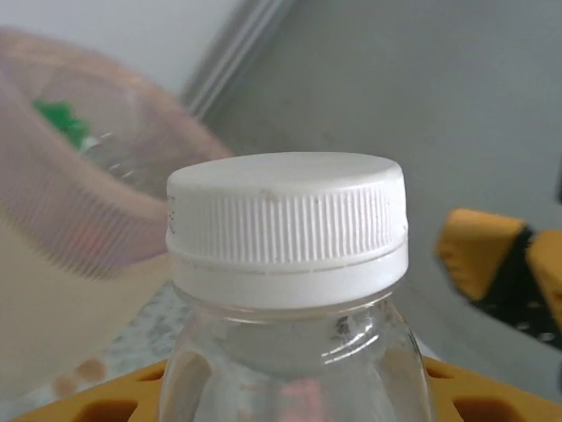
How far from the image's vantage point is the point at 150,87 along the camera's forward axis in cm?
53.8

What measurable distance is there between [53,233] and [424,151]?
0.56 metres

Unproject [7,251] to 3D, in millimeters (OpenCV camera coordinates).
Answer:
(-229, 34, 350)

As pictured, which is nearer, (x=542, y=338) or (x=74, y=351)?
(x=542, y=338)

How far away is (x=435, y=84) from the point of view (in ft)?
2.21

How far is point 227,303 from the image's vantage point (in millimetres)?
70

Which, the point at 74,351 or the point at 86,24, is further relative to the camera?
the point at 86,24

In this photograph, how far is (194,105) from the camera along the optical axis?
2.629 feet

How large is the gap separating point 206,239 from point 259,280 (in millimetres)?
11

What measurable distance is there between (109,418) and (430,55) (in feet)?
2.37

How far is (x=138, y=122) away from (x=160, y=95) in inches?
1.83

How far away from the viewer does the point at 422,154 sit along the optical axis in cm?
69.1

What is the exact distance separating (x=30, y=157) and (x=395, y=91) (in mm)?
565

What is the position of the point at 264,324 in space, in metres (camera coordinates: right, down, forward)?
(-0.003, 0.019, 0.070)

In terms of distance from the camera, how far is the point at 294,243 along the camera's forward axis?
2.61 inches

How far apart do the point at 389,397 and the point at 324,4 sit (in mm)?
780

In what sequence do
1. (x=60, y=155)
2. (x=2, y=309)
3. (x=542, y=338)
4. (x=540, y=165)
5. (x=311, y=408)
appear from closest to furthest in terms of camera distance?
(x=311, y=408) < (x=542, y=338) < (x=60, y=155) < (x=2, y=309) < (x=540, y=165)

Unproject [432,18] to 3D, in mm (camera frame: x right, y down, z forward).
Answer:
(243, -308, 669)

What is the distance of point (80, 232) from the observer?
33.4cm

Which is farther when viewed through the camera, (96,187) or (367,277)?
(96,187)

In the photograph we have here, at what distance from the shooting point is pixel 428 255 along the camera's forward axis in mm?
697

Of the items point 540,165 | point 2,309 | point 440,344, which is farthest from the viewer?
point 440,344

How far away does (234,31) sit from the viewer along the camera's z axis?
765 mm
